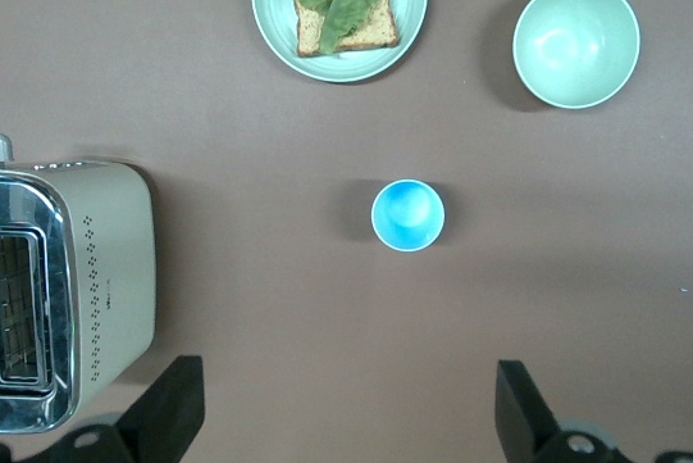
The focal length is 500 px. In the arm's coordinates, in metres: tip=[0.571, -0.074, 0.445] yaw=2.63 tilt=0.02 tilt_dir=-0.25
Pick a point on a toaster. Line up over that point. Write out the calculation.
Toaster: at (60, 232)
Where the gripper would land: (381, 218)
Error right in the image: about -0.283 m
Error up in the image: about 0.012 m (as if seen from straight overhead; perspective puts the point's pixel below the landing spot)
Image right, in the arm's axes = (cos(yaw), sin(yaw)) = (cos(2.63), sin(2.63)) = (-0.872, 0.490)
Image up, in the arm's axes = (-sin(yaw), cos(yaw)) = (-0.490, -0.872)
Move = error right * image right + error up * image up = -0.283 * (-0.872, 0.490) + 0.012 * (-0.490, -0.872) = (0.241, -0.149) m
Goal = tip + move = (0.571, -0.074) + (0.241, -0.149) = (0.812, -0.223) m
Length of the move = sqrt(0.241^2 + (-0.149)^2) = 0.283 m
Already lined up (within 0.02 m)? 0.283 >= 0.02, so no
